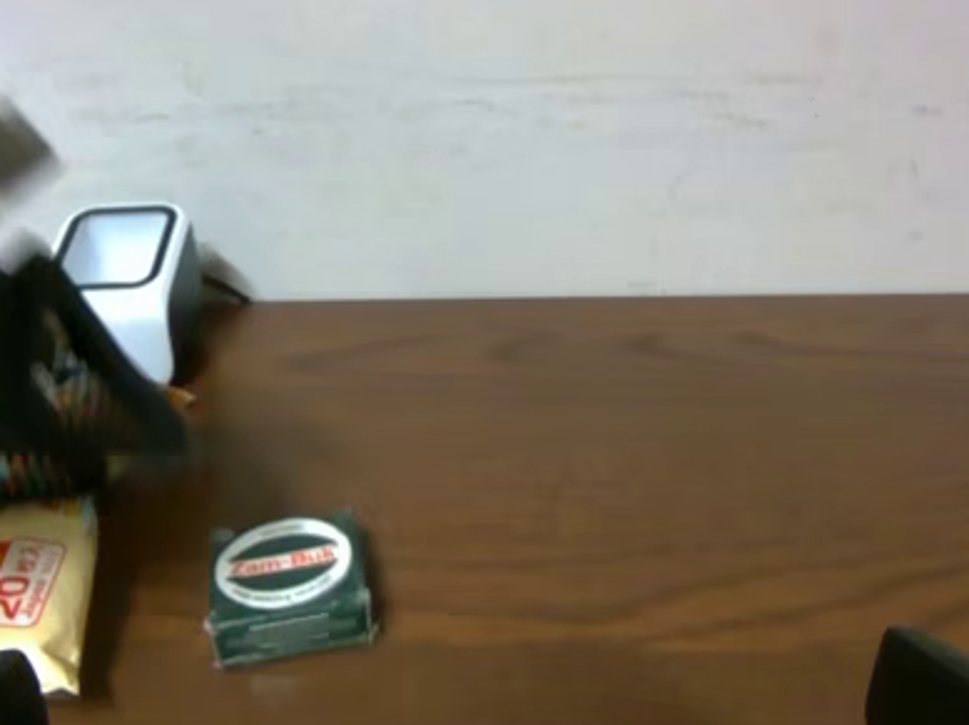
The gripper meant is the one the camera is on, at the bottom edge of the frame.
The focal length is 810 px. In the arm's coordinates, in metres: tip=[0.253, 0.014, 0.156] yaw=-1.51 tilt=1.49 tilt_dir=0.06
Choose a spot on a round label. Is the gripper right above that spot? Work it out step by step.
Round label: at (285, 561)
Going straight down, the gripper lands: below the picture
Error right in the picture: about -0.069 m
Error up in the picture: about 0.192 m
Picture right, in the arm's axes = (cos(yaw), sin(yaw)) = (cos(-1.51), sin(-1.51)) = (0.061, -0.998)
Picture up, in the arm's axes = (-sin(yaw), cos(yaw)) = (0.998, 0.061)
Move = error right * picture right + error up * picture up = -0.069 * (0.061, -0.998) + 0.192 * (0.998, 0.061) = (0.187, 0.081) m
Target = tip + move = (0.253, 0.014) + (0.187, 0.081) = (0.440, 0.095) m
Distance to move = sqrt(0.187^2 + 0.081^2) = 0.204 m
Lined up (within 0.02 m)? 0.204 >= 0.02, so no
